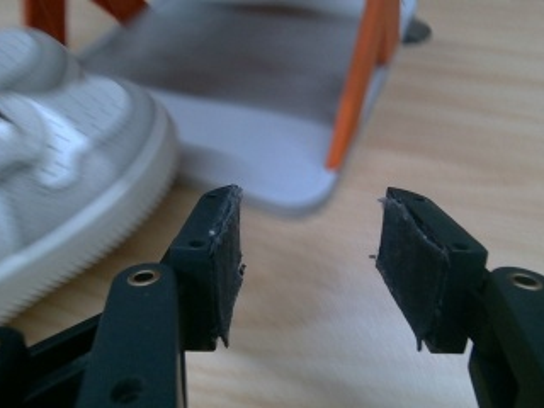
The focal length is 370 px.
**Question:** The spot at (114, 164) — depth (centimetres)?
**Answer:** 13.6 centimeters

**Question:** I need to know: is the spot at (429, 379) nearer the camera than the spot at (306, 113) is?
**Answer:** yes

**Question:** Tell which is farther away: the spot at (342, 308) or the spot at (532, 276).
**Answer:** the spot at (342, 308)

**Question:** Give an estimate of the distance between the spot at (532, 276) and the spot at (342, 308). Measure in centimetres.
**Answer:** 10.1 centimeters

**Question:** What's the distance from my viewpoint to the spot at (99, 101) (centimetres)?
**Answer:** 14.5 centimeters

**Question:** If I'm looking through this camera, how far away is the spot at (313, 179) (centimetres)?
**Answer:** 19.7 centimeters

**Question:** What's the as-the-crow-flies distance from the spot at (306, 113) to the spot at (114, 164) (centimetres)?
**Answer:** 13.1 centimeters

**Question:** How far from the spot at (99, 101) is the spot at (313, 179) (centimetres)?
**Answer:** 10.7 centimeters

